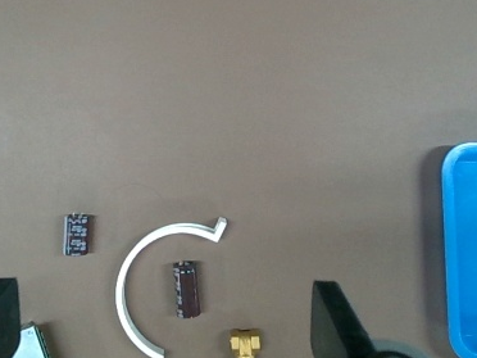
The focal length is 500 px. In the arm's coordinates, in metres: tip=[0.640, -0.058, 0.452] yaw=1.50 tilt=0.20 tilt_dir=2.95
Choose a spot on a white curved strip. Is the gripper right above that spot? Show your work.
White curved strip: at (180, 229)
Spot straight below the gripper: (181, 212)
Error right in the picture ~ -0.002 m
Error up in the picture ~ -0.018 m
Picture right, in the arm's axes = (cos(yaw), sin(yaw)) = (cos(1.50), sin(1.50)) = (0.071, 0.997)
Picture up, in the arm's axes = (-sin(yaw), cos(yaw)) = (-0.997, 0.071)
Move = error right * picture right + error up * picture up = -0.002 * (0.071, 0.997) + (-0.018) * (-0.997, 0.071) = (0.018, -0.003) m
Goal = tip + move = (0.640, -0.058) + (0.018, -0.003) = (0.658, -0.061) m
Distance to move = sqrt(0.018**2 + (-0.003)**2) = 0.018 m
Lined up (within 0.02 m)? 0.018 < 0.02, so yes
